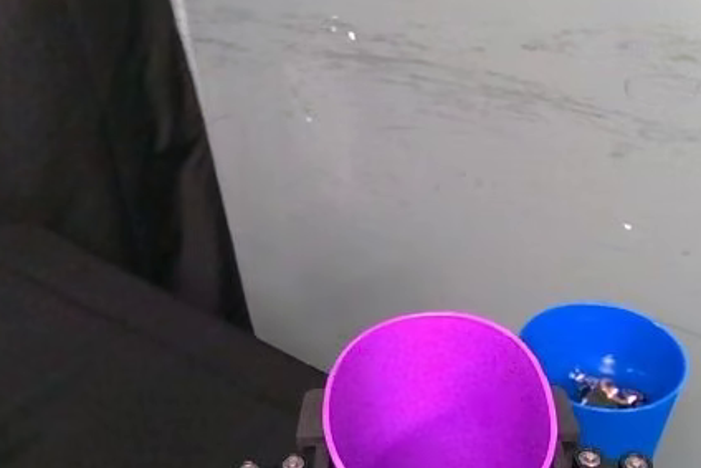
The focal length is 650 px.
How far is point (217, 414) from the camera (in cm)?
47.2
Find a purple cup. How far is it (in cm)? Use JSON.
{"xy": [438, 409], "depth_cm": 17.1}
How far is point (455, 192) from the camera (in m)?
0.703
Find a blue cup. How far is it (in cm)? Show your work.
Location: (592, 339)
Opposite edges: (581, 305), (658, 442)
Apparent size = √((658 − 581)² + (442 − 305)²) = 157 px
Actual size ≈ 6.3 cm
Distance from the camera = focal length × actual size ÷ apparent size = 650 × 6.3 ÷ 157 = 26.1 cm
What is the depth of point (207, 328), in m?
0.561
